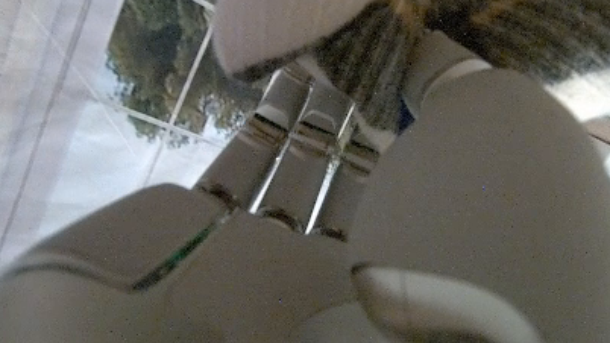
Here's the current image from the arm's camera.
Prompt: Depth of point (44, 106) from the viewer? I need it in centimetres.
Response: 36.8

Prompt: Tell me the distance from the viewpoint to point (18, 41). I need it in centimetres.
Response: 33.9

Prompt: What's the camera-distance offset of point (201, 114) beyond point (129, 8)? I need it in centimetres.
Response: 6.1

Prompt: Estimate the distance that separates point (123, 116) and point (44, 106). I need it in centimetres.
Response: 6.2

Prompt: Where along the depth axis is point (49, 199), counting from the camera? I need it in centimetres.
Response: 40.7

